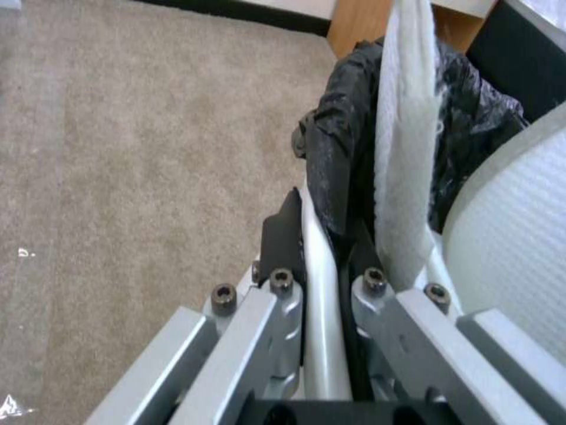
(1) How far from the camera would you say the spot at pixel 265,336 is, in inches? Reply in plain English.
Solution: In this image, the depth of the spot at pixel 265,336 is roughly 3.0 inches.
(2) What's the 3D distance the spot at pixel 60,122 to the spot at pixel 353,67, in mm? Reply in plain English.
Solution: The direct distance between the spot at pixel 60,122 and the spot at pixel 353,67 works out to 656 millimeters.
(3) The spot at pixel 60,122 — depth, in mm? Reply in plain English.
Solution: The z-distance from the camera to the spot at pixel 60,122 is 574 millimeters.
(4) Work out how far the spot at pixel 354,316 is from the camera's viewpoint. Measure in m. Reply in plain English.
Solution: From where the picture was taken, the spot at pixel 354,316 is about 0.095 meters away.
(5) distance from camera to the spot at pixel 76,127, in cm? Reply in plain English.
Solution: Measured from the camera, the spot at pixel 76,127 is 57.9 centimeters away.
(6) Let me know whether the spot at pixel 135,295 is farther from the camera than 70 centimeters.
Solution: no
